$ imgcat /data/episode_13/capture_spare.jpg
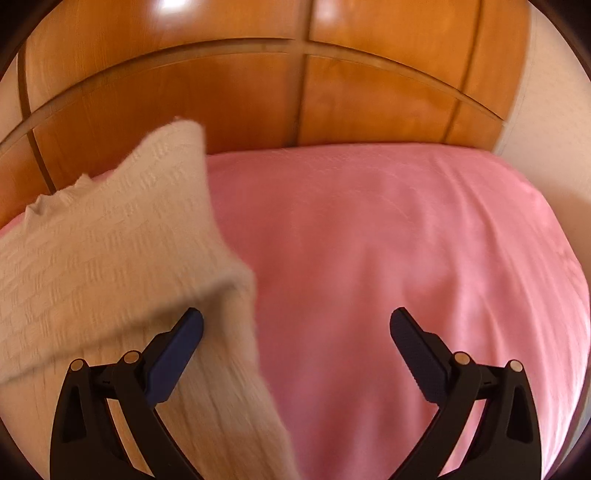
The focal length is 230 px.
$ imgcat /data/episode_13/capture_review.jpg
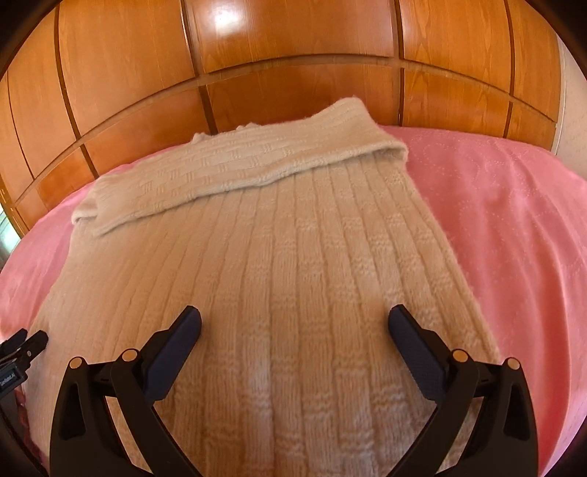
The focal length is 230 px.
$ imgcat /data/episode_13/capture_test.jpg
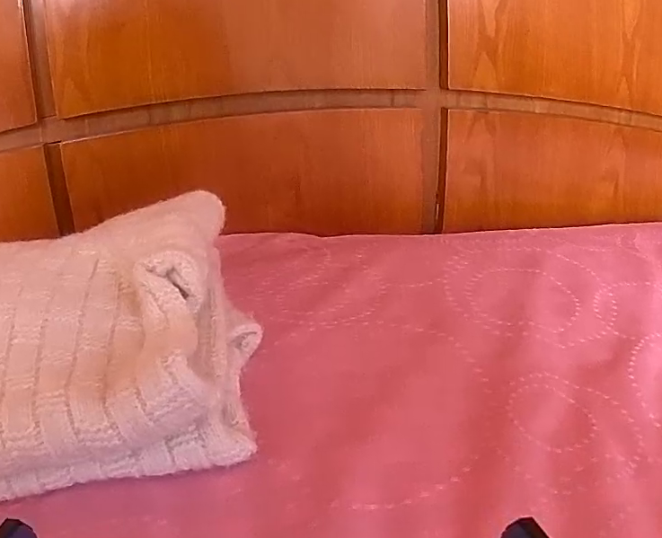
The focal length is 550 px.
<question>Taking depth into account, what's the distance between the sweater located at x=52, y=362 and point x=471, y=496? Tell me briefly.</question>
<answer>Best guess: 0.214 meters.</answer>
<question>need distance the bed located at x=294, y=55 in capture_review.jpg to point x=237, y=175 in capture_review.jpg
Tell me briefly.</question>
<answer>roughly 0.307 meters</answer>
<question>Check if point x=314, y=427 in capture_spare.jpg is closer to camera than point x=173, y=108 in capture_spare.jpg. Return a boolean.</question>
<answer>true</answer>
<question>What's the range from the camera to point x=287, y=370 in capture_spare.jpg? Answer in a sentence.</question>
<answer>The depth is 0.111 meters.</answer>
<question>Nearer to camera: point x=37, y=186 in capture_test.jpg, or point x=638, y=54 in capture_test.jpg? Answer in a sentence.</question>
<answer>The closer one is point x=37, y=186 in capture_test.jpg.</answer>
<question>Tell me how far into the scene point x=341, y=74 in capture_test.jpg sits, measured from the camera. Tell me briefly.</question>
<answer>Looks like 0.539 meters.</answer>
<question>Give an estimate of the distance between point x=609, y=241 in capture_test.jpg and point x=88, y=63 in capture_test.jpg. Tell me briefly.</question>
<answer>Approximately 0.560 meters.</answer>
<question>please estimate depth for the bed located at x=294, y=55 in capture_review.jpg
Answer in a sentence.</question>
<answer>It's 0.306 meters away.</answer>
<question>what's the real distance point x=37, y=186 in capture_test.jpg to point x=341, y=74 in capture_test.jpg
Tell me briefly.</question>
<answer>approx 0.325 meters</answer>
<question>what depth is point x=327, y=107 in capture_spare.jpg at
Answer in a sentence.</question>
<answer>Its depth is about 0.309 meters.</answer>
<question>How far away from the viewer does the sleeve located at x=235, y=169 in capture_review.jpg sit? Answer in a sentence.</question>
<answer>The camera is 0.214 meters from the sleeve located at x=235, y=169 in capture_review.jpg.</answer>
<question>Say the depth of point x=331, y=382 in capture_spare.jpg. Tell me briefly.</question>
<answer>Roughly 0.108 meters.</answer>
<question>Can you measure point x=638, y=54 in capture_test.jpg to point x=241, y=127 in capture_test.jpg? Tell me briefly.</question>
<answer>Just about 0.506 meters.</answer>
